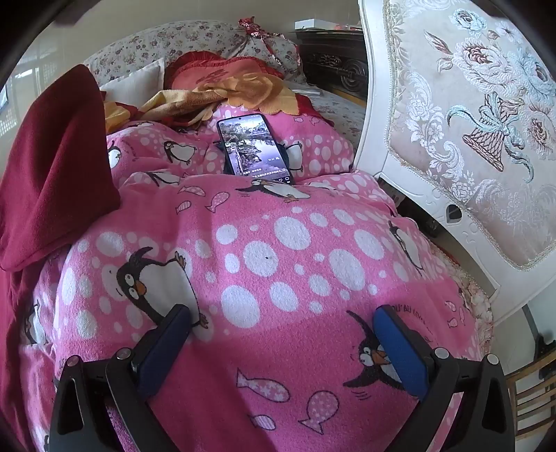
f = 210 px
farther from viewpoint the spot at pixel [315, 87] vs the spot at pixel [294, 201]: the spot at pixel [315, 87]
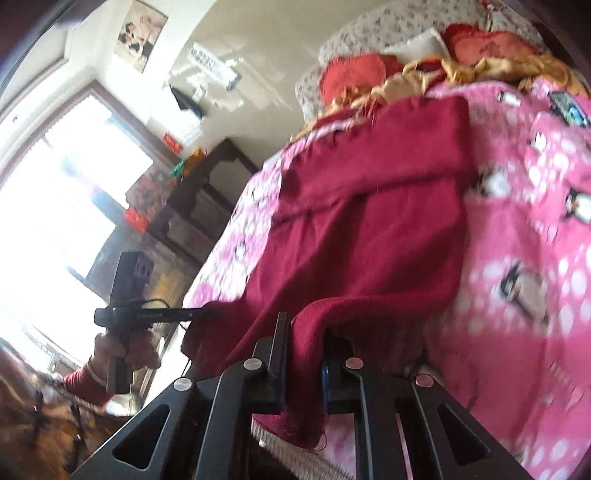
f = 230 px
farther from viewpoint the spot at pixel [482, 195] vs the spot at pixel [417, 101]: the spot at pixel [417, 101]
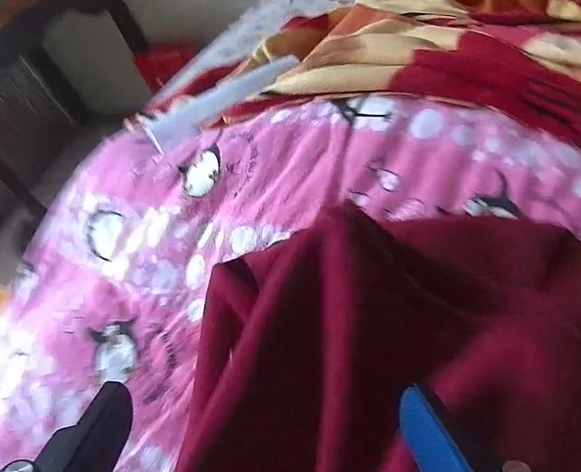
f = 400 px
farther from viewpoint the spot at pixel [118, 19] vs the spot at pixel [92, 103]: the spot at pixel [92, 103]
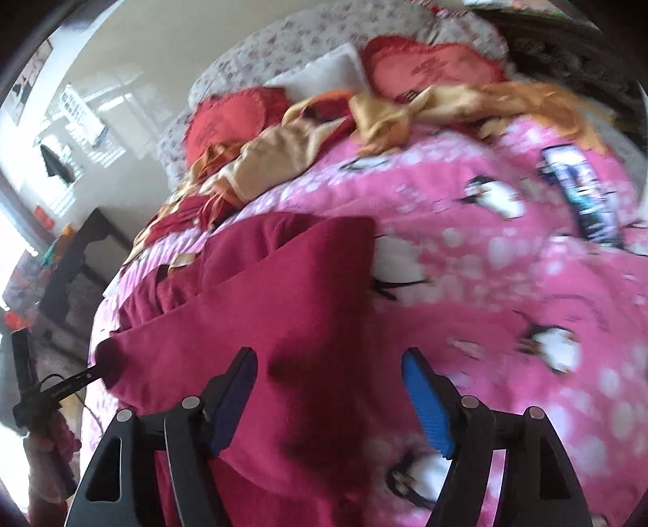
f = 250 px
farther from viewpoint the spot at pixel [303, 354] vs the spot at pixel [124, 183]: the spot at pixel [124, 183]
